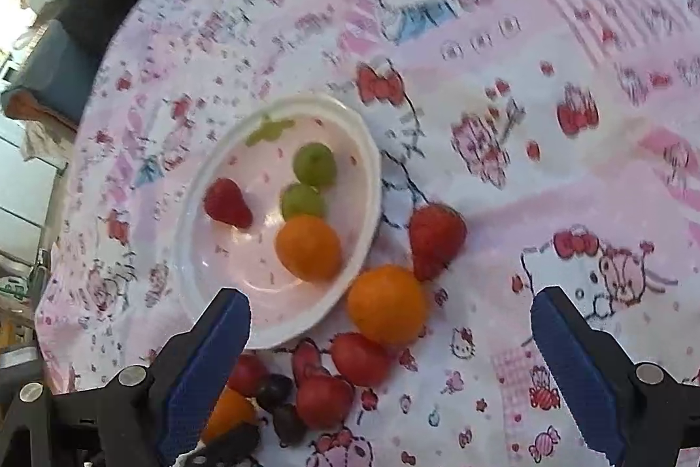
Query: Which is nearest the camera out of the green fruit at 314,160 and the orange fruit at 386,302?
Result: The orange fruit.
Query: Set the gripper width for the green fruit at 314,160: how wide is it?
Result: 1.2 inches.
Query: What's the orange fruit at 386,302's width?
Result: 1.6 inches.
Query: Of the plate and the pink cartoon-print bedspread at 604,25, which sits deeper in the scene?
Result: The plate.
